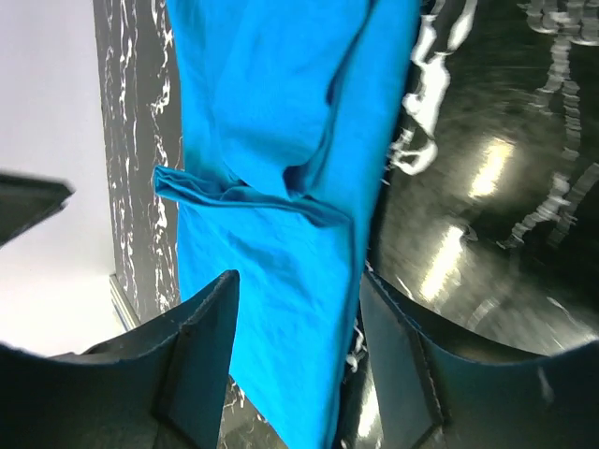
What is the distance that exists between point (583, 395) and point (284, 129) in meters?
0.204

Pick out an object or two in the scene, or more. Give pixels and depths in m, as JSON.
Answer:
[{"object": "blue shirt", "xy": [271, 112], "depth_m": 0.227}]

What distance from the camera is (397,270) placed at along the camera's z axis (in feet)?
0.623

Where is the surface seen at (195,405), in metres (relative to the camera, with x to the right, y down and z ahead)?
(-0.026, 0.042, 0.087)

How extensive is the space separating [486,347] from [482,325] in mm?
101

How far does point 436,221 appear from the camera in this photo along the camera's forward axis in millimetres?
166

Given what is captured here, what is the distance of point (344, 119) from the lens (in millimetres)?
185

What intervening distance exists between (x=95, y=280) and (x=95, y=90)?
396 millimetres

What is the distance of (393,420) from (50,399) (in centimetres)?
8.1

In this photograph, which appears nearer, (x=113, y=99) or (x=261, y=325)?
(x=261, y=325)

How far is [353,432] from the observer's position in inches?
9.64

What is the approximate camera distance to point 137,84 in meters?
0.421

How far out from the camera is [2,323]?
0.696 meters

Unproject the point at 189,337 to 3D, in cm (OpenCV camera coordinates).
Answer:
(-2.6, 2.5, 8.3)

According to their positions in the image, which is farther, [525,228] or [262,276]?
[262,276]

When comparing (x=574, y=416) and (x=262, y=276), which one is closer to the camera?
(x=574, y=416)

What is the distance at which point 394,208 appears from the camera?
0.183 meters

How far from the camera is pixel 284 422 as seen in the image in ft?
0.894
